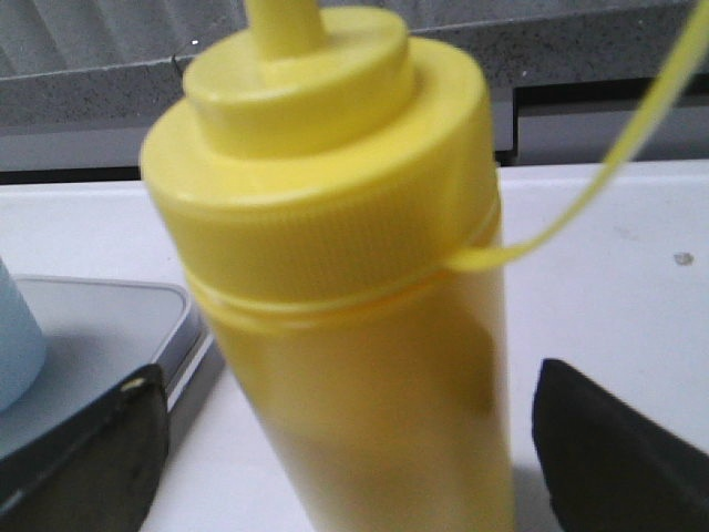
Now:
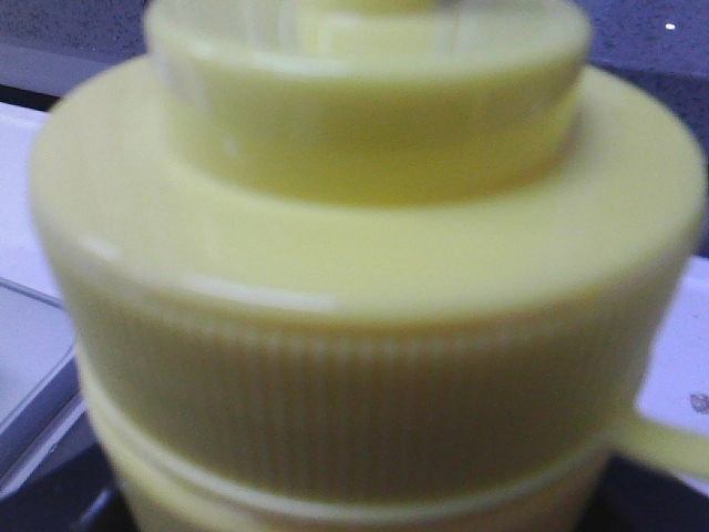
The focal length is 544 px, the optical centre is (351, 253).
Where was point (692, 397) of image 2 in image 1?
[676, 256]
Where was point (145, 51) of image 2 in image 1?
hidden
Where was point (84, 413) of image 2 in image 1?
[203, 357]
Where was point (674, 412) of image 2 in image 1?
[662, 269]
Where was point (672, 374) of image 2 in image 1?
[656, 244]
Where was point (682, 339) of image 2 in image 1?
[660, 219]
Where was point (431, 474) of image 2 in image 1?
on the gripper
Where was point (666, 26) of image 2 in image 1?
out of view
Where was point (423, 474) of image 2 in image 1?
on the gripper
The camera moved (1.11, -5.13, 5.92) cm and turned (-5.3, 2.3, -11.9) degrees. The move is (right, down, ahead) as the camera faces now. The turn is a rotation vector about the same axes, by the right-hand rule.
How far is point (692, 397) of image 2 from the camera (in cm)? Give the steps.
Same point in image 1: (676, 256)
Lens distortion: small
Without the rotation = (676, 256) rotated by (5.3, -2.3, 11.9) degrees = (644, 270)
Parallax in y = 270 - 397 = -127 px
Pixels from centre = 270 - 253 = 17 px
Depth = (focal length × move down - pixels from centre × move ahead) / parallax = (544 × (-5.13) - 17 × 5.92) / (-127) = (-2790.72 - 100.64) / (-127) = -2891.36 / (-127) = 22.8 cm
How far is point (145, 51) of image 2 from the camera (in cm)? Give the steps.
Same point in image 1: hidden, so can't triangulate
Depth ≈ 34.0 cm
